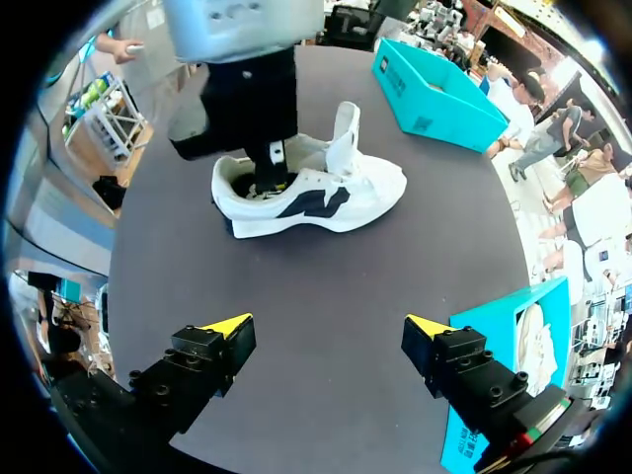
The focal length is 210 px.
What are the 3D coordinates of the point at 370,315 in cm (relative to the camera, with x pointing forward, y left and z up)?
(28.7, -6.0, -10.6)

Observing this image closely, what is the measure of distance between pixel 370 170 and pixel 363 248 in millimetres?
118

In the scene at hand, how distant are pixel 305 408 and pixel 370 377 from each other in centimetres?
10.7

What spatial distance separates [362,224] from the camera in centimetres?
31.5

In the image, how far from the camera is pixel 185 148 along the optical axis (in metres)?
0.122

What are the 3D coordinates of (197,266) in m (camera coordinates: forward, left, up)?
(0.273, 0.202, -0.036)

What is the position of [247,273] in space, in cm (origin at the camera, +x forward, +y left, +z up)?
(28.2, 11.8, -4.4)

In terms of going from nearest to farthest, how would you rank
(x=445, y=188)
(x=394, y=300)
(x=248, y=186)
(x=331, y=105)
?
(x=248, y=186)
(x=394, y=300)
(x=445, y=188)
(x=331, y=105)

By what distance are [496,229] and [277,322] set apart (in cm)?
50.2

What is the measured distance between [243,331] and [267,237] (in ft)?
0.740

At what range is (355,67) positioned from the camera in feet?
1.702

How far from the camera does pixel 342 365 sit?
10.17 inches

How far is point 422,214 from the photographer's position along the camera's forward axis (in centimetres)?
35.3

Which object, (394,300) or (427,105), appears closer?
(394,300)

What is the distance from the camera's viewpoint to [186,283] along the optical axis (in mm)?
261

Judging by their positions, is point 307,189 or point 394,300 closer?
point 307,189

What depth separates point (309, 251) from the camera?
304 millimetres

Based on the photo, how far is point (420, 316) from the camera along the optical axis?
0.966ft

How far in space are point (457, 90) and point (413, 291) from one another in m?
0.717

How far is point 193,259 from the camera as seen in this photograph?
0.901ft

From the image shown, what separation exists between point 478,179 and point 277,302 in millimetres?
540

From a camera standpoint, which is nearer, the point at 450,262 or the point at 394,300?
the point at 394,300

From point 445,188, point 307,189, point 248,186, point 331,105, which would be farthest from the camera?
point 331,105
